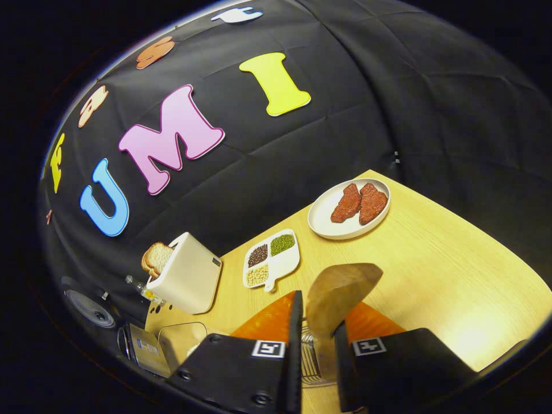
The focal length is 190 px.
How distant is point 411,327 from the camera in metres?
0.132

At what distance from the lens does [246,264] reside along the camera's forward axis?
0.453 metres

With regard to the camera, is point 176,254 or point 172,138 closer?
point 176,254

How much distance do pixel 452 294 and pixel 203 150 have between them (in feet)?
2.401

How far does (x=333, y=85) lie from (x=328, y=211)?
0.542 m

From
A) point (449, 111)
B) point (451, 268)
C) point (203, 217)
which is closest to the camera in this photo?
point (451, 268)

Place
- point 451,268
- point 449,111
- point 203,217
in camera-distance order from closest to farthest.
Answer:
point 451,268
point 449,111
point 203,217

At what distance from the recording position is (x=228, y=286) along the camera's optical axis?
43.8 cm

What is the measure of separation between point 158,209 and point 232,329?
0.550 meters

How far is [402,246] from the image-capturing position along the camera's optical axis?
24.5cm

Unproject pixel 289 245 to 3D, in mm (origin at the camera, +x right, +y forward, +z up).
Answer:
(30, 419, -100)

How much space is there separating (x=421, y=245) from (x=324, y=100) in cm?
60.7

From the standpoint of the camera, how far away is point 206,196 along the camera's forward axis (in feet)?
2.058

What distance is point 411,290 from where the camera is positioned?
178mm

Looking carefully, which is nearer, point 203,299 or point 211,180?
point 203,299

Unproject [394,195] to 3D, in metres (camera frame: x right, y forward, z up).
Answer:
(0.262, 0.351, 0.031)

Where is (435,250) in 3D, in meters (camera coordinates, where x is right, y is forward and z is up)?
(0.238, 0.194, -0.077)

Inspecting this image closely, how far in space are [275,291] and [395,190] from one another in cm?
37.0

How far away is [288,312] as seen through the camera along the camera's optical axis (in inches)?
3.87

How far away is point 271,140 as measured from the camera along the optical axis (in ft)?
1.922

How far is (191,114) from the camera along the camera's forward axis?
1.667 ft

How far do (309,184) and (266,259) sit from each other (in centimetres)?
36.8

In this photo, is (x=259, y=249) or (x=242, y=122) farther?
(x=242, y=122)
